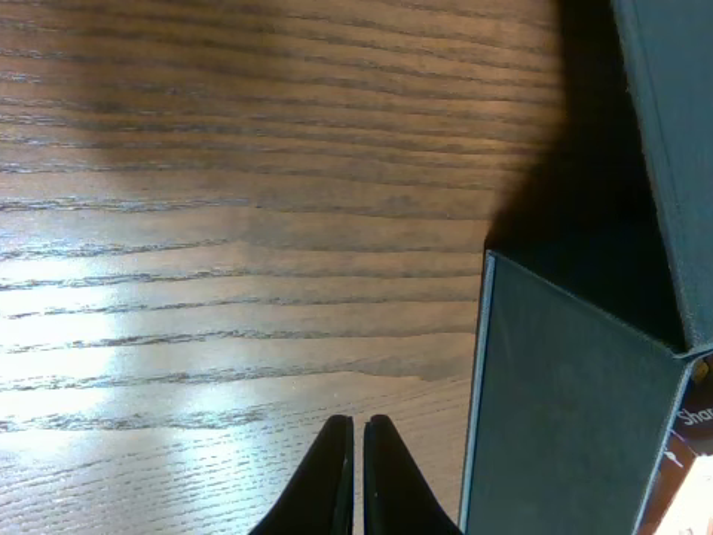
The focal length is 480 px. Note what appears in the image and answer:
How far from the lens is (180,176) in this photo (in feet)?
0.437

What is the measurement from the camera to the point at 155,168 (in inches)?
5.12

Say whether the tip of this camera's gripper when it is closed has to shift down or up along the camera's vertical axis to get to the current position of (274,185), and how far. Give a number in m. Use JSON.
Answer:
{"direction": "up", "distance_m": 0.059}

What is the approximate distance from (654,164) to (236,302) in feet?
0.400

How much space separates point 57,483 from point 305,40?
158 mm

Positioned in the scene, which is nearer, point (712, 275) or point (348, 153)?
point (712, 275)

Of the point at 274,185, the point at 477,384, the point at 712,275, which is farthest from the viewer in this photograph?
the point at 477,384

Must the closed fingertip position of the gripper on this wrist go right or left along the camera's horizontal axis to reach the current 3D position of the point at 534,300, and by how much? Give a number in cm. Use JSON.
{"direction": "right", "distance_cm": 6.3}

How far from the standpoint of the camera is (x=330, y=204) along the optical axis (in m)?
0.154

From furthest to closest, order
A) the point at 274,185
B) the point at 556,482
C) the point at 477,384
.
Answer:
the point at 477,384, the point at 556,482, the point at 274,185

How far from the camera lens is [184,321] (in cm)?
15.0

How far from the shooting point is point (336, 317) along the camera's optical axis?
0.563 feet

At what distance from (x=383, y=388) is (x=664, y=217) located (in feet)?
0.386

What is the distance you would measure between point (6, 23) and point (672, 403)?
18.6cm

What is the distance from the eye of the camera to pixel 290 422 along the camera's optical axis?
0.182 meters

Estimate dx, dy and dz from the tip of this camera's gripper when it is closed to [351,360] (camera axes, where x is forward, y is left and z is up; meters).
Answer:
(0.086, 0.001, -0.001)

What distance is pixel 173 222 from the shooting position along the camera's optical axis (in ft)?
0.451

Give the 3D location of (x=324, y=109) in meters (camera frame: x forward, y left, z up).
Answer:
(0.142, 0.009, 0.046)

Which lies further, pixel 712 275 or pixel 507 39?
pixel 507 39

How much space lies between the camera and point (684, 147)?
118mm

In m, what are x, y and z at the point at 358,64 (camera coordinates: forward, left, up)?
(0.140, -0.001, 0.059)

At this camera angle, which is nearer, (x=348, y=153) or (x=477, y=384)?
(x=348, y=153)

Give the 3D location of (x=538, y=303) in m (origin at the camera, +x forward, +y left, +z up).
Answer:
(0.165, -0.062, -0.012)

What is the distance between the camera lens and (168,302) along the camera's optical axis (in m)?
0.146

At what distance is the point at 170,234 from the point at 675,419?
15.3cm

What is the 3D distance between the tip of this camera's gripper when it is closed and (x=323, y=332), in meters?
0.078

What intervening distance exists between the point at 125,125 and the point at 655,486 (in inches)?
6.93
